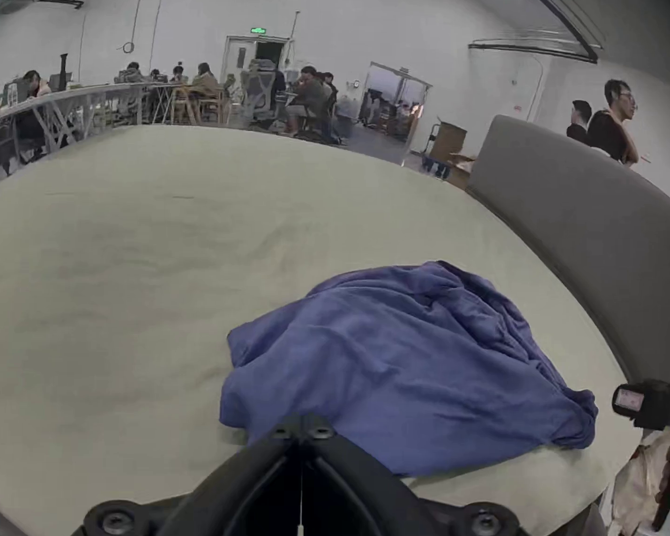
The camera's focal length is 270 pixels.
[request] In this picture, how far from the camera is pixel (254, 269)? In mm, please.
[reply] 335
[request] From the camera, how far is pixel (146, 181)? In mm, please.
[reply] 483
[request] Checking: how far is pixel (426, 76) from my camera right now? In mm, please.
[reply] 5760
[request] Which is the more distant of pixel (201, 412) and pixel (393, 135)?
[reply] pixel (393, 135)
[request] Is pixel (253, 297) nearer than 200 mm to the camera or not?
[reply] Nope.
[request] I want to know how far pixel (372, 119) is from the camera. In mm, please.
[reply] 6521
